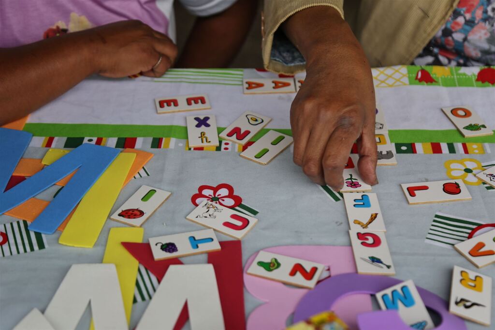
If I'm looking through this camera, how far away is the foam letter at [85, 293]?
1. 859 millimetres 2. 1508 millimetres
1
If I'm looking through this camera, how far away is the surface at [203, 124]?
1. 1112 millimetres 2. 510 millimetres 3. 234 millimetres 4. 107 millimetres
1
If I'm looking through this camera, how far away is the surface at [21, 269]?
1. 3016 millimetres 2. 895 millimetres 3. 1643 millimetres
2
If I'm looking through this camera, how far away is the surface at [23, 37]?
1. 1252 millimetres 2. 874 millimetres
1
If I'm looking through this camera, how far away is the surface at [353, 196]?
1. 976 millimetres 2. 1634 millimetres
1
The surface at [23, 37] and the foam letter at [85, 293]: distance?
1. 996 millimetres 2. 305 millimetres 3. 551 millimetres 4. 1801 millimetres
3
